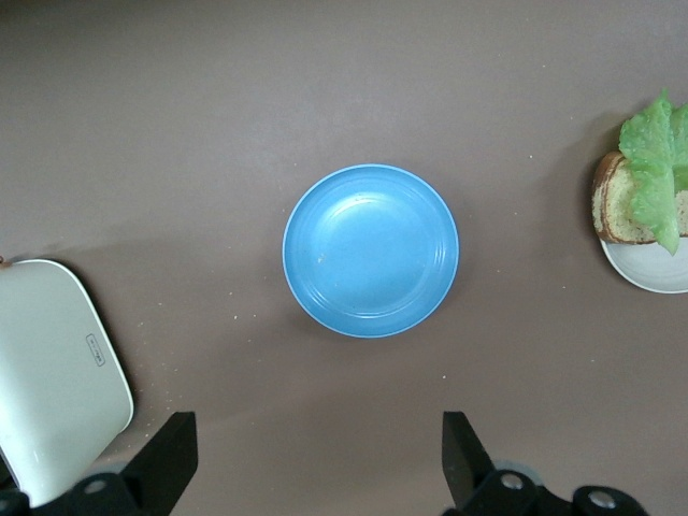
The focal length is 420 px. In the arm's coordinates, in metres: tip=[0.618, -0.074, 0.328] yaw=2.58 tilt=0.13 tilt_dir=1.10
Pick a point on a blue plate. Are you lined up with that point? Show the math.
Blue plate: pixel (371, 246)
Spot straight below the gripper: (334, 254)
Offset right in the picture ≈ 0.043 m
Offset up in the picture ≈ 0.008 m
Picture right, in the arm's axes = (cos(yaw), sin(yaw)) = (cos(2.58), sin(2.58)) = (-0.846, 0.533)
Picture up, in the arm's axes = (-sin(yaw), cos(yaw)) = (-0.533, -0.846)
Move = offset right × picture right + offset up × picture up = 0.043 × (-0.846, 0.533) + 0.008 × (-0.533, -0.846) = (-0.041, 0.016) m
New position = tip + move = (0.618, -0.074) + (-0.041, 0.016) = (0.577, -0.058) m
Length of the move = √((-0.041)² + 0.016²) = 0.044 m
Lined up (within 0.02 m)? 0.044 ≥ 0.02, so no
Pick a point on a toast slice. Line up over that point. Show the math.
Toast slice: pixel (613, 183)
Spot straight below the gripper: (334, 254)
Offset right in the picture ≈ 0.295 m
Offset up in the picture ≈ 0.077 m
Picture right, in the arm's axes = (cos(yaw), sin(yaw)) = (cos(2.58), sin(2.58)) = (-0.846, 0.533)
Picture up, in the arm's axes = (-sin(yaw), cos(yaw)) = (-0.533, -0.846)
Move = offset right × picture right + offset up × picture up = 0.295 × (-0.846, 0.533) + 0.077 × (-0.533, -0.846) = (-0.291, 0.092) m
New position = tip + move = (0.618, -0.074) + (-0.291, 0.092) = (0.327, 0.018) m
Length of the move = √((-0.291)² + 0.092²) = 0.305 m
Lined up to begin with (within 0.02 m)? 0.305 ≥ 0.02, so no
